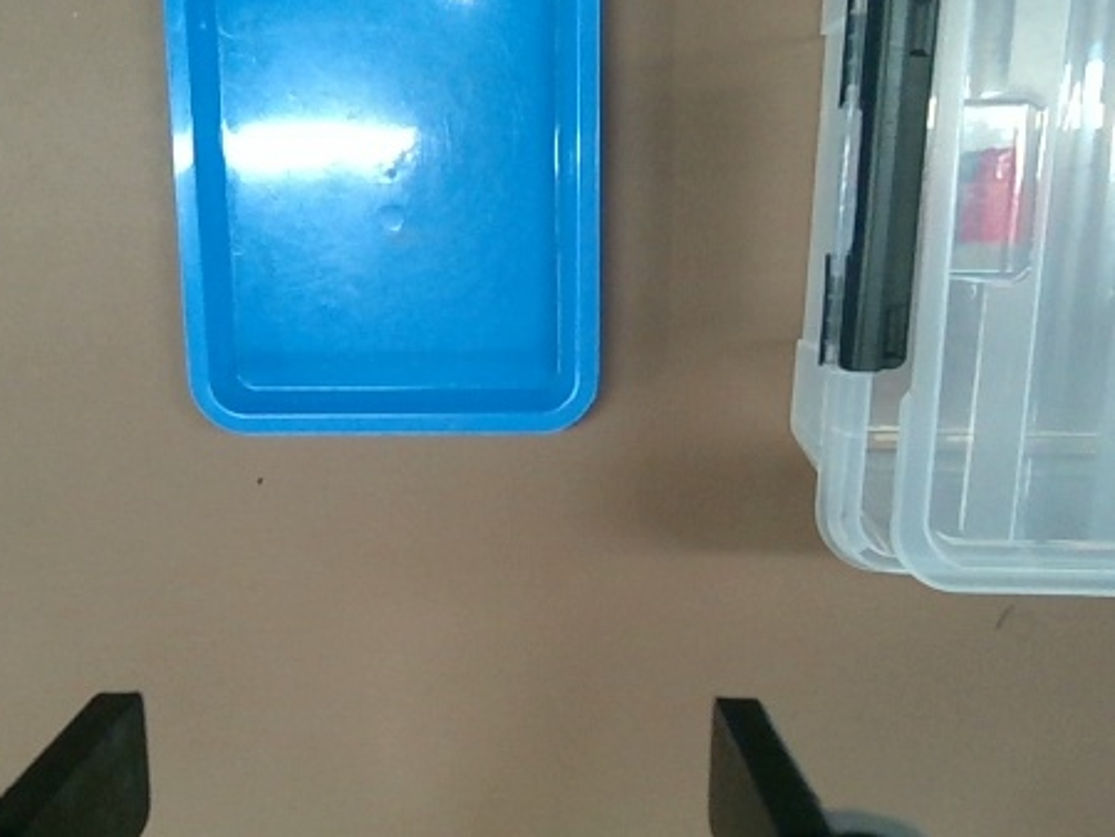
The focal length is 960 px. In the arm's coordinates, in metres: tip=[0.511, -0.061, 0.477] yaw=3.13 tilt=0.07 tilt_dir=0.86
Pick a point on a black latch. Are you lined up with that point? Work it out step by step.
Black latch: at (890, 40)
Going straight down, the gripper lands at: (505, 383)
Error right in the image ≈ 0.182 m
Error up in the image ≈ 0.177 m
Image right, in the arm's axes = (cos(yaw), sin(yaw)) = (cos(3.13), sin(3.13)) = (-1.000, 0.012)
Image up, in the arm's axes = (-sin(yaw), cos(yaw)) = (-0.012, -1.000)
Move = error right × image right + error up × image up = 0.182 × (-1.000, 0.012) + 0.177 × (-0.012, -1.000) = (-0.184, -0.175) m
New position = tip + move = (0.511, -0.061) + (-0.184, -0.175) = (0.327, -0.236) m
Distance to move = √((-0.184)² + (-0.175)²) = 0.254 m
Lined up (within 0.02 m)? 0.254 ≥ 0.02, so no
